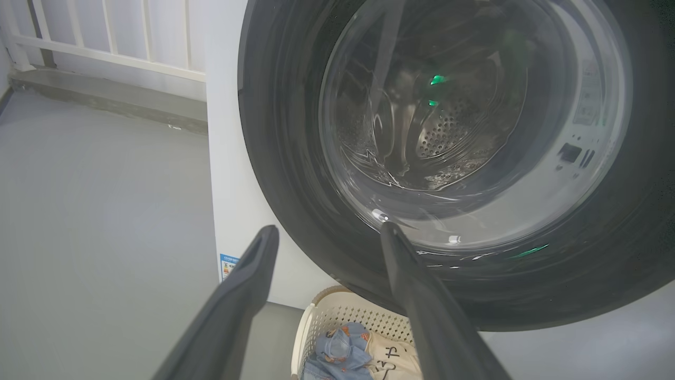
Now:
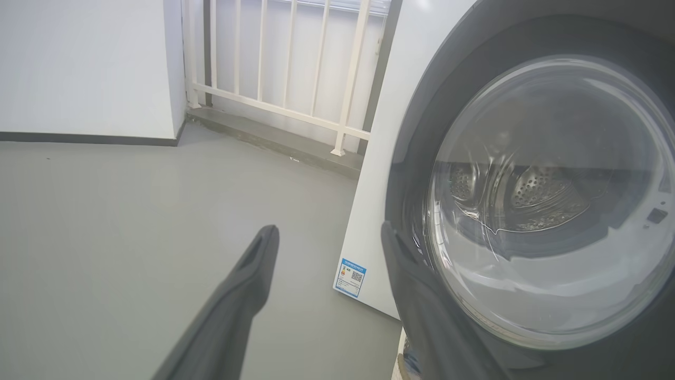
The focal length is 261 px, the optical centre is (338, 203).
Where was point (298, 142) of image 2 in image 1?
[178, 106]
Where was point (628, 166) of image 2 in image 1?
[542, 95]
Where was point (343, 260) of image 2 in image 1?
[221, 257]
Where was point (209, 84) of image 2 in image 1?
[39, 36]
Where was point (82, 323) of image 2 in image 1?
out of view
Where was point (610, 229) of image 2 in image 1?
[520, 175]
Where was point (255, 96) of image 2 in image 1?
[107, 47]
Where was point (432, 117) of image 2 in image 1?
[284, 35]
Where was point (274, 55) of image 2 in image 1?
out of view
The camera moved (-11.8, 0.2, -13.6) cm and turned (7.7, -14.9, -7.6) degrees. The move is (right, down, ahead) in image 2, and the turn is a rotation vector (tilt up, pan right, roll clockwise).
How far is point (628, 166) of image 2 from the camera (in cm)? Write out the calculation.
In image 1: (542, 95)
Lens distortion: too large to triangulate
Estimated depth: about 37.5 cm
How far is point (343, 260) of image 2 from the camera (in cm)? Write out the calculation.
In image 1: (221, 257)
Lens distortion: small
With the camera's turn undone = (221, 257) rotated by (-7.7, 14.9, 7.6) degrees = (285, 278)
Parallax in x = 285 - 343 = -58 px
Pixels from centre = 285 - 338 = -53 px
Depth = (focal length * move right - pixels from centre * move ahead) / parallax = (261 * (-11.8) - (-53) * (-13.6)) / (-58) = (-3079.8 - 720.8) / (-58) = -3800.6 / (-58) = 65.5 cm
